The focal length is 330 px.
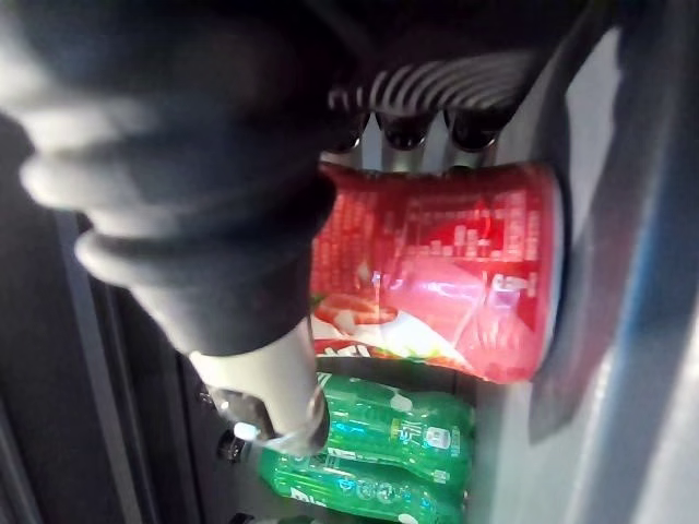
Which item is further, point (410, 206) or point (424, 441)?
point (424, 441)

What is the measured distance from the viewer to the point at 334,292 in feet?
0.32

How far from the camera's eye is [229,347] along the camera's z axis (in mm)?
73

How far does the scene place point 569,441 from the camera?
0.259 ft

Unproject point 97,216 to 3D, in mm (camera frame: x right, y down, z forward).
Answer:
(-40, -10, 54)

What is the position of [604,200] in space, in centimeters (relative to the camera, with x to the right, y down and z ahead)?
(5.3, -1.5, 6.6)

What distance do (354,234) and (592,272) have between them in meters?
0.06

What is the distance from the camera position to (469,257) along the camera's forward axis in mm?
88

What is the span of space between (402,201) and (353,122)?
0.03 meters

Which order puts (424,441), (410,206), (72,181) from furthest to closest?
(424,441) > (410,206) > (72,181)

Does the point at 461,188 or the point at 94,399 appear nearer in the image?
the point at 461,188

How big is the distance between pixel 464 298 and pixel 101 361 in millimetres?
354

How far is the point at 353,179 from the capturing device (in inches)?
3.88

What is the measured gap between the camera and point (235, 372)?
0.258ft

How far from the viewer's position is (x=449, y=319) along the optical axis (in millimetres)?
93

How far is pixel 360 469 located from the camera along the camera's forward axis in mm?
320

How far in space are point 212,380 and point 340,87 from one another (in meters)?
0.07

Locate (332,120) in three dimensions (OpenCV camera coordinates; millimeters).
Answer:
(-2, -29, 63)

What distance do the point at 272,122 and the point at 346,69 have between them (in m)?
0.02

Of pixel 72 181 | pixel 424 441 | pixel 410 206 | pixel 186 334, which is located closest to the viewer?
pixel 72 181

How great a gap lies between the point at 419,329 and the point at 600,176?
5.5 centimetres

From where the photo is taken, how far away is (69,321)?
11.50 inches

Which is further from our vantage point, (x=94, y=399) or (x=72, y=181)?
(x=94, y=399)
